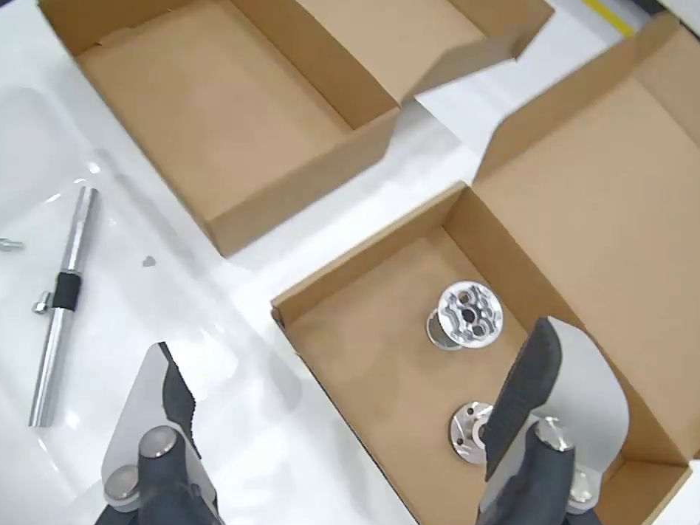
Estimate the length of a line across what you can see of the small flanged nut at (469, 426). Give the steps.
Real size ~ 5.1 cm
Opposite edges: (465, 461), (472, 401)
Apparent size = sqrt((472 - 465)**2 + (461 - 401)**2) = 60 px
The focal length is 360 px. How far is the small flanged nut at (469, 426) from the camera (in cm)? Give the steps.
Distance = focal length * real size / apparent size = 360 * 5.1 / 60 = 30.6 cm
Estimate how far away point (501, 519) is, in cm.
6.4
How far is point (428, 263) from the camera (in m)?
0.360
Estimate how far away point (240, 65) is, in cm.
39.9
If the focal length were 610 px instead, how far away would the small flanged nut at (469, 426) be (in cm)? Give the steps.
Distance = focal length * real size / apparent size = 610 * 5.1 / 60 = 51.9 cm
